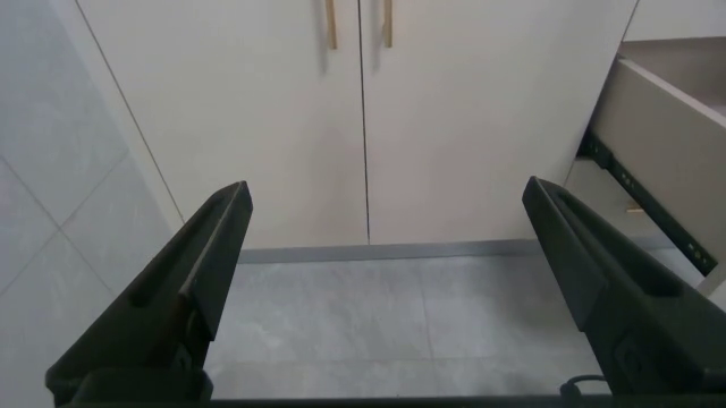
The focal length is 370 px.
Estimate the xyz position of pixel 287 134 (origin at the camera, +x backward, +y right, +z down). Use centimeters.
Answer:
(-68.6, -13.7, -13.7)

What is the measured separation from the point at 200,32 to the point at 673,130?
70.6 centimetres

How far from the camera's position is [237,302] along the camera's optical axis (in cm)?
92.1

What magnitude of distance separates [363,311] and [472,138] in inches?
18.81

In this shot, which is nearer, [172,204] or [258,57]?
[258,57]

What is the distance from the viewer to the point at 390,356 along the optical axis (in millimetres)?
818

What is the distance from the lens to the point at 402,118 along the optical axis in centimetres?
67.3

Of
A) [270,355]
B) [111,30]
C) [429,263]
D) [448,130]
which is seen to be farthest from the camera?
[429,263]

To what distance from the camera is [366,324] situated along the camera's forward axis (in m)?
0.88

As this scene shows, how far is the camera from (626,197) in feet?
2.68

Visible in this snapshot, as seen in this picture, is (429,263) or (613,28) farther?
(429,263)

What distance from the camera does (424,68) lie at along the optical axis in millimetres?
611

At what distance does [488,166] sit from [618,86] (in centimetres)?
25.2

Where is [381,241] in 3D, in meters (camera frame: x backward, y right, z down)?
(-0.893, 0.049, 0.082)

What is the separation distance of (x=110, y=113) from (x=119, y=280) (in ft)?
0.96

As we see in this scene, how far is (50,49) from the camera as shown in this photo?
520 mm

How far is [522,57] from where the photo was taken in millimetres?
603
